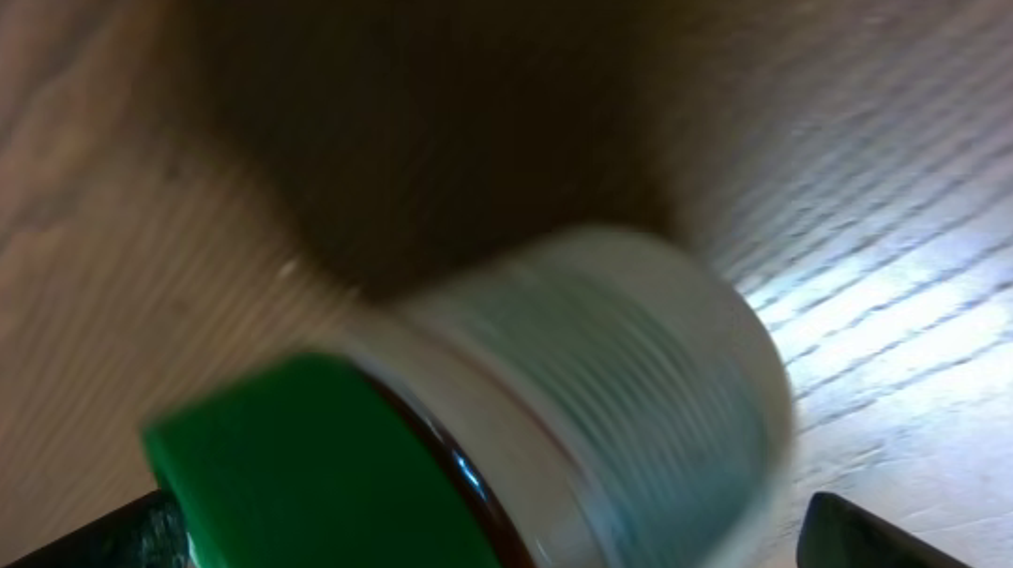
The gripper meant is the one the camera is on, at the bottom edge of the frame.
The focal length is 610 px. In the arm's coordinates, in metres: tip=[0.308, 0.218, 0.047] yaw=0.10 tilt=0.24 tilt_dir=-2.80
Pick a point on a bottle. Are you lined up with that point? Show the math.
Bottle: at (376, 495)
Spot straight below the gripper: (484, 550)
Offset right in the image ≈ -0.015 m
Offset up in the image ≈ 0.015 m
Image right, in the arm's axes = (cos(yaw), sin(yaw)) = (cos(0.10), sin(0.10)) = (0.995, 0.100)
Image up, in the arm's axes = (-sin(yaw), cos(yaw)) = (-0.100, 0.995)
Move = offset right * image right + offset up * image up = -0.015 * (0.995, 0.100) + 0.015 * (-0.100, 0.995) = (-0.016, 0.013) m
Target = tip + move = (0.308, 0.218) + (-0.016, 0.013) = (0.292, 0.231) m
Length of the move = sqrt((-0.016)^2 + 0.013^2) = 0.021 m
Lined up (within 0.02 m)? 0.021 >= 0.02, so no
